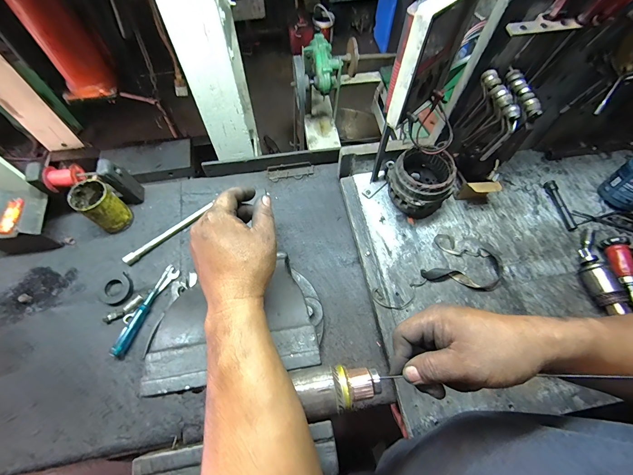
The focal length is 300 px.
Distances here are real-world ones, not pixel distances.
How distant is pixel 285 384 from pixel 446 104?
2.125 ft

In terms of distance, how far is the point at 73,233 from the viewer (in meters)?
0.704

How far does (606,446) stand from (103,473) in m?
1.600

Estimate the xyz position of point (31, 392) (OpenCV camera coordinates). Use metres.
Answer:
(-0.550, 0.299, 0.574)

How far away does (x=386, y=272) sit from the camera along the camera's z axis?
25.29 inches

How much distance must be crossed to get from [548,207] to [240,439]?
0.816 metres

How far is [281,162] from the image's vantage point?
2.563ft

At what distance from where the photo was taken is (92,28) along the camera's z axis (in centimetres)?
68.8

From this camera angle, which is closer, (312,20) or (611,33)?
(611,33)

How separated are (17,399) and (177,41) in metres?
0.761

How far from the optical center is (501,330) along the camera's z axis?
26.1cm

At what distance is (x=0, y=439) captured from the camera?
1.759ft

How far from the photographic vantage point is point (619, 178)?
674mm

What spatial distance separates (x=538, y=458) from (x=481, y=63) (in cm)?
57.9

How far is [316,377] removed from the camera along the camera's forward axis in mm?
314

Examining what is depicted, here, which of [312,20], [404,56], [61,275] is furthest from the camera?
[312,20]

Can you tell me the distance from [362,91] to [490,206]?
1.400 m

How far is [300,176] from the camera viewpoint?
796mm

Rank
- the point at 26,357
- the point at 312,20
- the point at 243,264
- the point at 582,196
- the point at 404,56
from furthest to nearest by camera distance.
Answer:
the point at 312,20 → the point at 582,196 → the point at 26,357 → the point at 404,56 → the point at 243,264

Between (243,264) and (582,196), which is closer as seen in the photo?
(243,264)

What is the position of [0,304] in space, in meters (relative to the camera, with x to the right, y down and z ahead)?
(-0.674, 0.144, 0.634)

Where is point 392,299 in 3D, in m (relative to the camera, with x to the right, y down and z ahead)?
(0.158, 0.129, 0.616)

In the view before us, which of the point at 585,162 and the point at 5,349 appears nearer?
the point at 5,349
